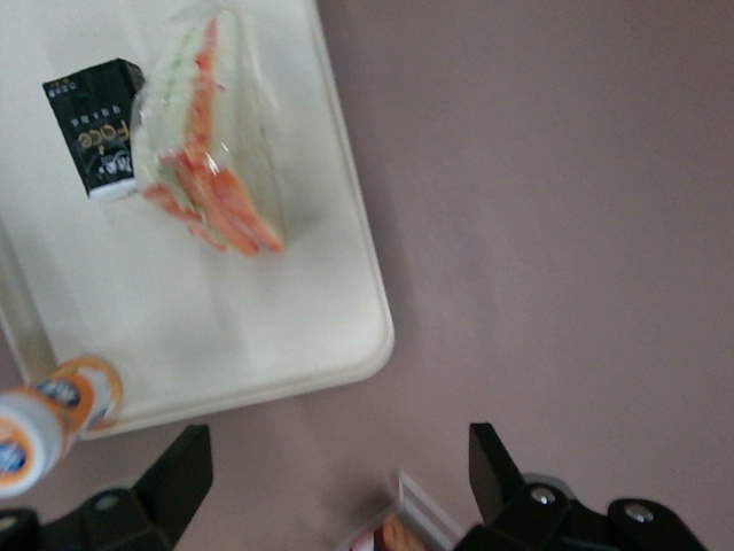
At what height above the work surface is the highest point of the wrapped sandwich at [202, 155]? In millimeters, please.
96
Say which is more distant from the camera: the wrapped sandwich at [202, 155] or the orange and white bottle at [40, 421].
orange and white bottle
